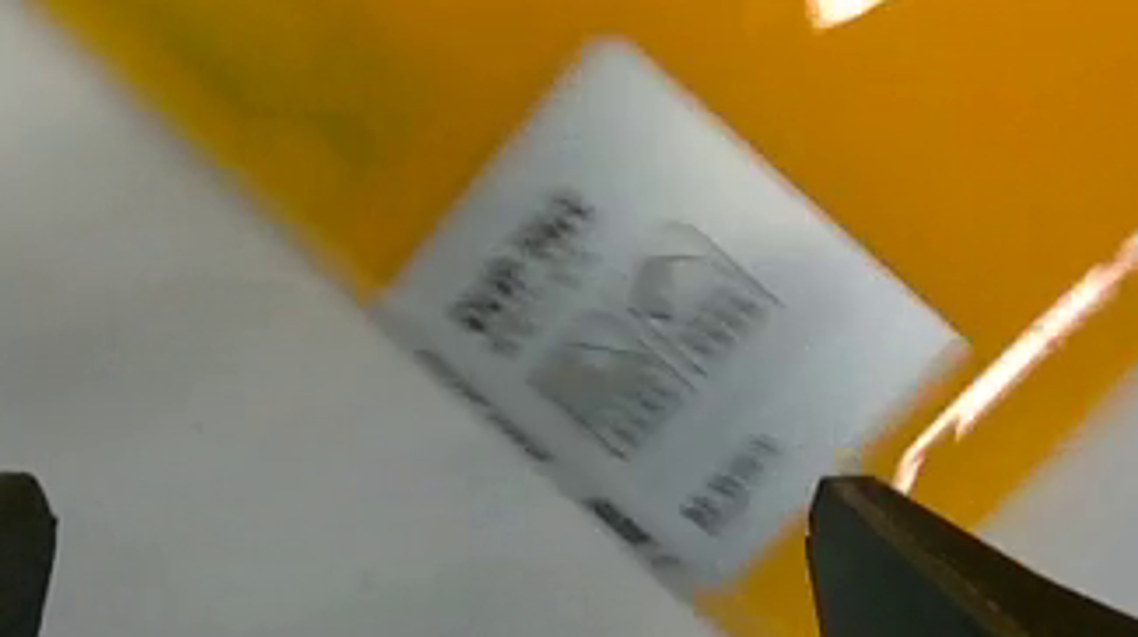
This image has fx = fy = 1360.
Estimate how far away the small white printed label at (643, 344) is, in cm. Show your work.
True span ≈ 6.1 cm
Edge pixels: (540, 462), (786, 184)
Span in the image = √((786 − 540)² + (462 − 184)²) = 371 px
Distance from the camera = focal length × true span ÷ span in the image = 1360 × 6.1 ÷ 371 = 22.4 cm
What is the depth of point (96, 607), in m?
0.26
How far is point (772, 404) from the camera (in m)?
0.22
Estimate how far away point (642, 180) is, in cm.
21.2
